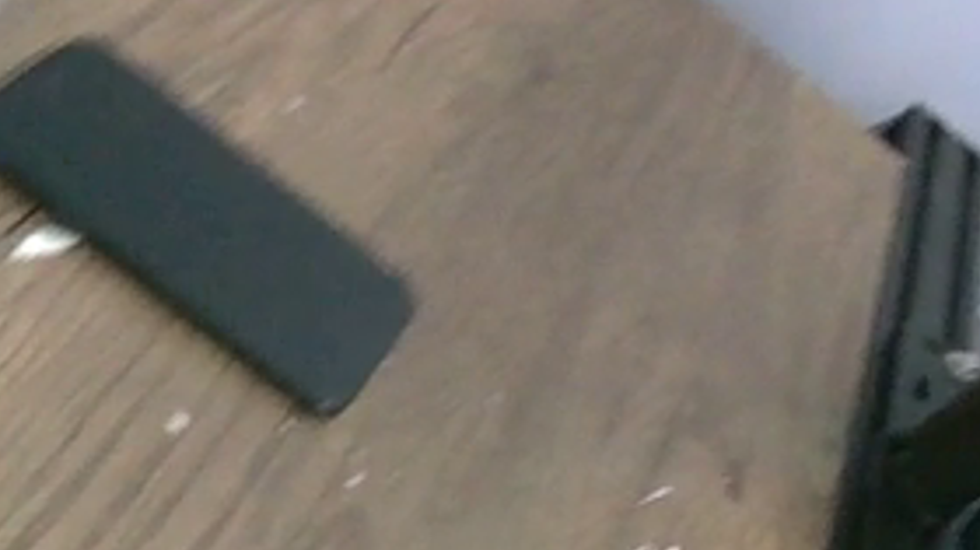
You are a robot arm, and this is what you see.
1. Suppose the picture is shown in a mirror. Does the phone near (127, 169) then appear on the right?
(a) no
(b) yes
b
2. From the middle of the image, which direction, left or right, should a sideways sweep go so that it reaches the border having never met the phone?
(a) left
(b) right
b
